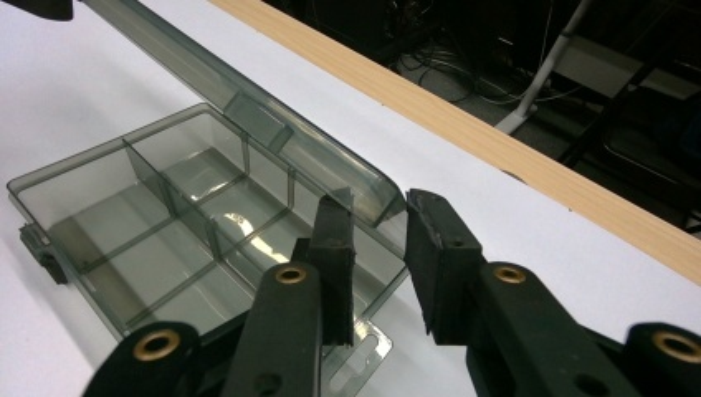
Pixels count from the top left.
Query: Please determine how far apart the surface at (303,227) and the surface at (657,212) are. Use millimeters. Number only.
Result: 1587
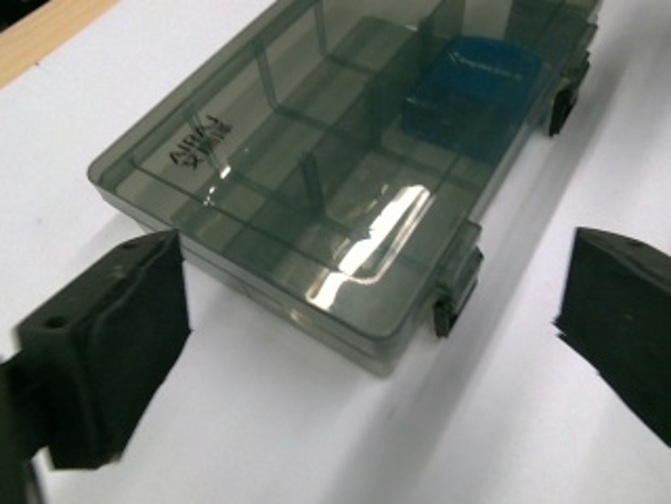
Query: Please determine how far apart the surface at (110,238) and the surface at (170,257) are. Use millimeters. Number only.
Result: 144
